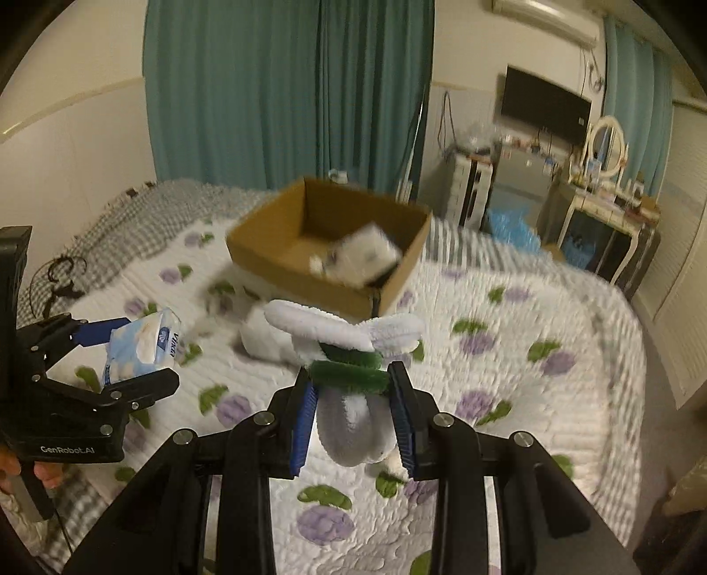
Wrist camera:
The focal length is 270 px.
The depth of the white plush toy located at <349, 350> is 0.11 m.
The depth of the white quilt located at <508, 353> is 0.30 m.
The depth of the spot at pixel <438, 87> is 1.54 m.
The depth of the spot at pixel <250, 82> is 1.14 m.
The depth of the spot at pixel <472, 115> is 1.57 m.
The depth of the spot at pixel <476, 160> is 1.45 m.
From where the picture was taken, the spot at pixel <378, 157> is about 2.07 m away.
